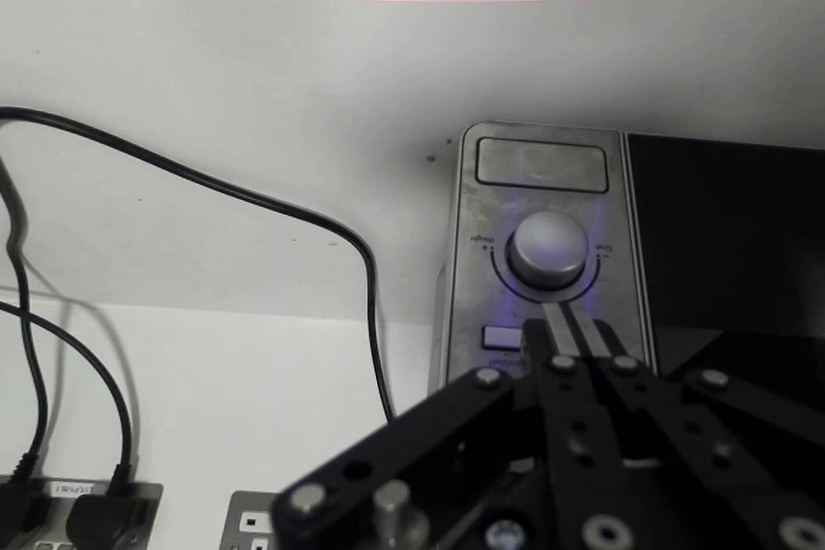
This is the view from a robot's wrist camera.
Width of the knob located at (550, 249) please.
1.2 in wide.
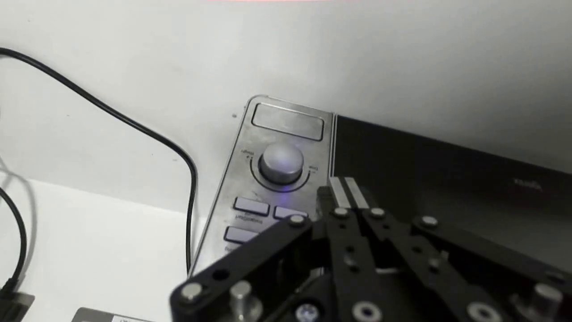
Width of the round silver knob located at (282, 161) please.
1.2 in wide.
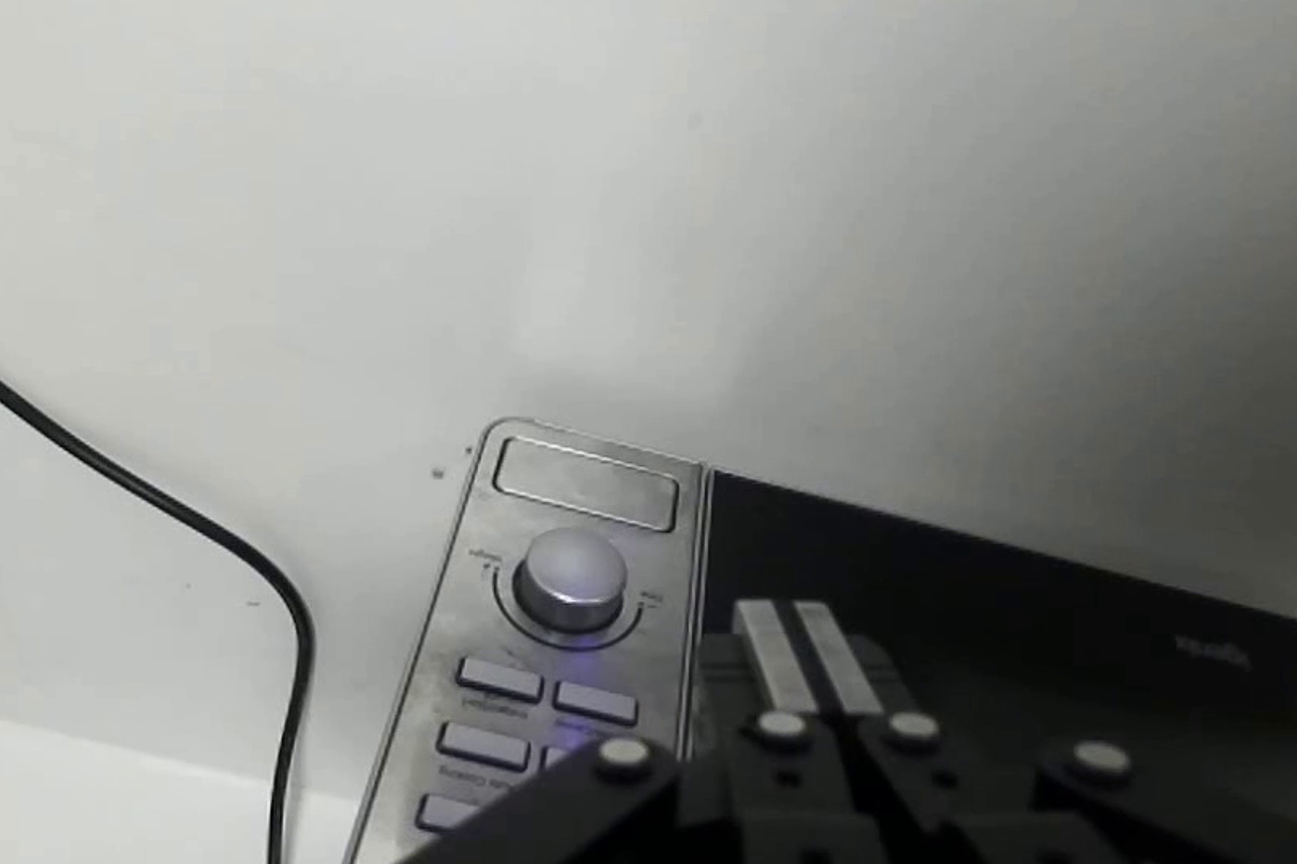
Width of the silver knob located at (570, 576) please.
1.3 in wide.
